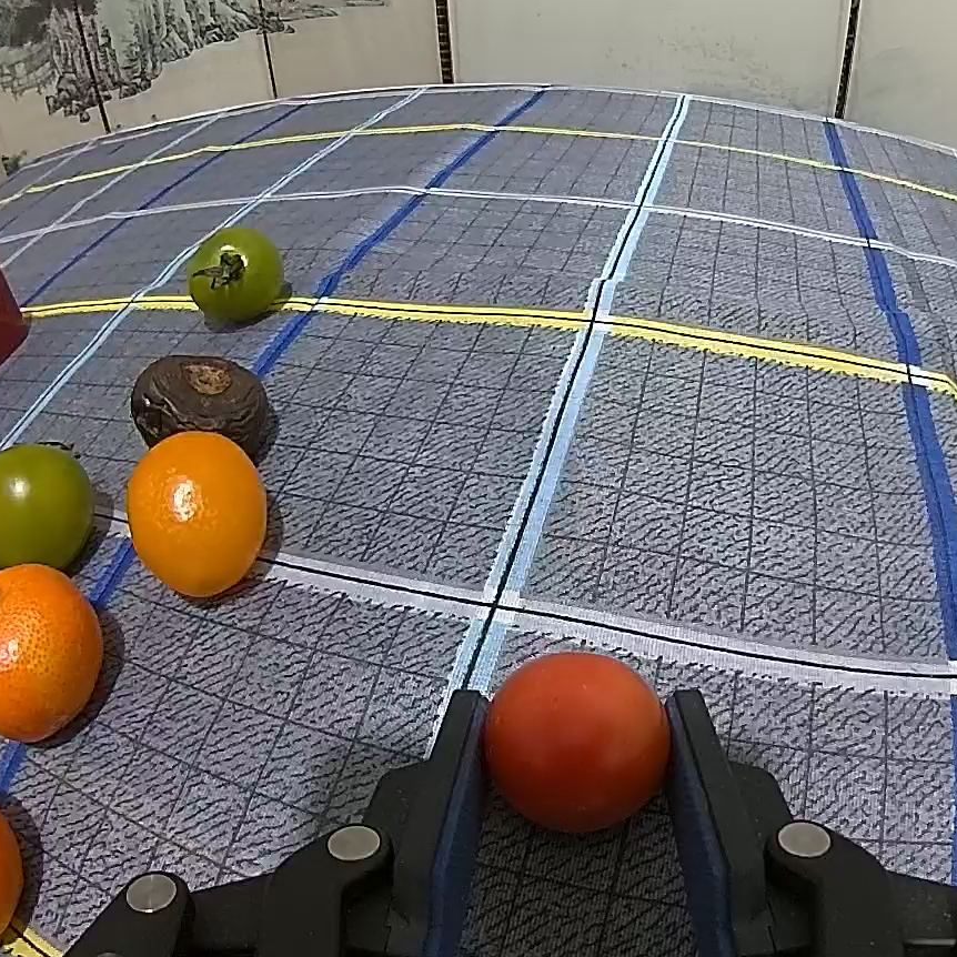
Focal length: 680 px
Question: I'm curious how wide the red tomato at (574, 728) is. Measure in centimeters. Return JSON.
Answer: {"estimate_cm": 3.0}

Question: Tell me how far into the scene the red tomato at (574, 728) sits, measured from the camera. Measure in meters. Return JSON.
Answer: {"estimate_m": 0.102}

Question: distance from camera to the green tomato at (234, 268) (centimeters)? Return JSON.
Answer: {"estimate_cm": 20.4}

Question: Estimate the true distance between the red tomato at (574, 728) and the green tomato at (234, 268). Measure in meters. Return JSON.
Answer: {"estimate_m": 0.199}

